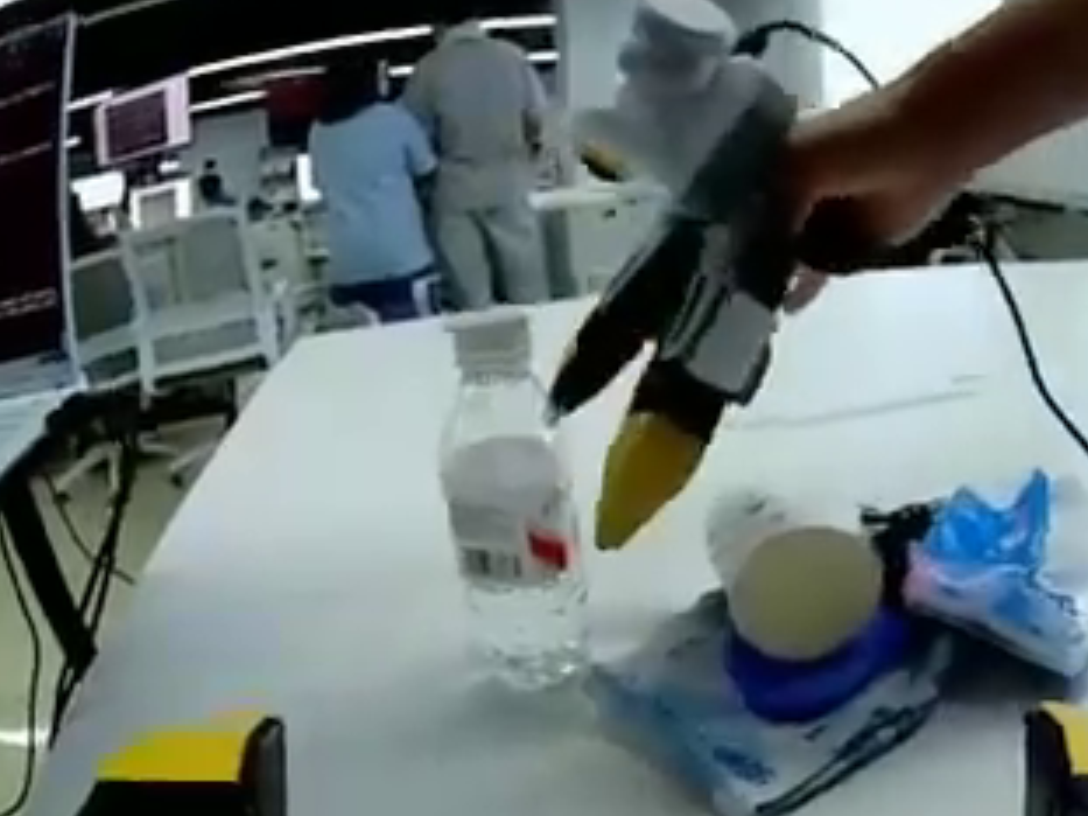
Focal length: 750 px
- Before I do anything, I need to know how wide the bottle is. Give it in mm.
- Approx. 52 millimetres.
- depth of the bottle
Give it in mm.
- Approx. 306 millimetres.
